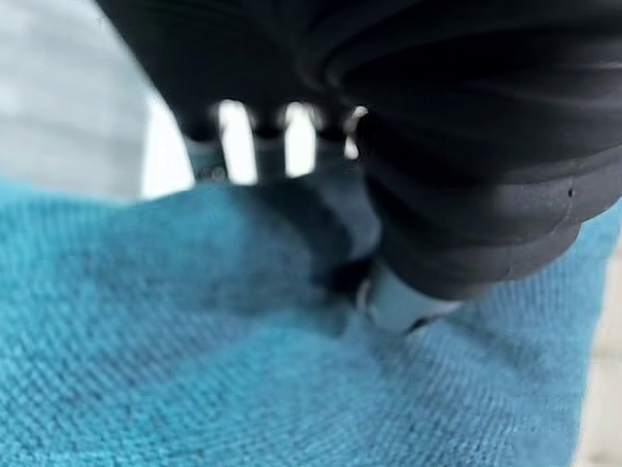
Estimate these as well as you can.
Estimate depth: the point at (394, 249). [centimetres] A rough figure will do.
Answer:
8 cm
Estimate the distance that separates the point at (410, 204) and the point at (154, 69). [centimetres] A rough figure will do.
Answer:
8 cm
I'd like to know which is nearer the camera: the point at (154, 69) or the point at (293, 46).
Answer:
The point at (293, 46)
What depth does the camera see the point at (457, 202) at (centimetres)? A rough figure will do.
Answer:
7 cm
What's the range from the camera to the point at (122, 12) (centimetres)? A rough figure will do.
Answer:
8 cm
